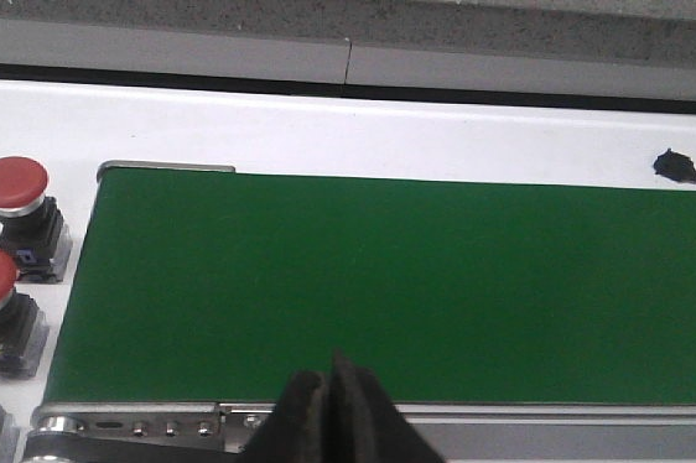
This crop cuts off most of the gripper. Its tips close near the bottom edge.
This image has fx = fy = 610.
1. To center the gripper on the red button @ (10, 182), go left or right?
A. right
B. left
B
2. how far away is the red button @ (10, 182) from the camera in this shot
A. 342 millimeters
B. 238 millimeters
C. 165 millimeters
A
